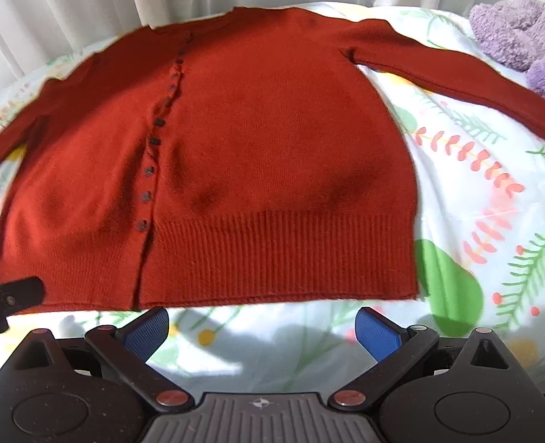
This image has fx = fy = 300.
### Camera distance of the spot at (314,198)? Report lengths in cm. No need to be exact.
The range from the camera to the spot at (314,198) is 26 cm.

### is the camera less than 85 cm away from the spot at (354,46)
Yes.

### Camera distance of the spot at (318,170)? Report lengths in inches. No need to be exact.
Seen from the camera, the spot at (318,170) lies at a depth of 11 in.

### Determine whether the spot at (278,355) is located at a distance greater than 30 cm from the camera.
No.

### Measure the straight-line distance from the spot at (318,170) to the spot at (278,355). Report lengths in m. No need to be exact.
Measured point to point, the spot at (318,170) and the spot at (278,355) are 0.16 m apart.

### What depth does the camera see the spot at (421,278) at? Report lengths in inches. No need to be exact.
The estimated depth of the spot at (421,278) from the camera is 9 in.

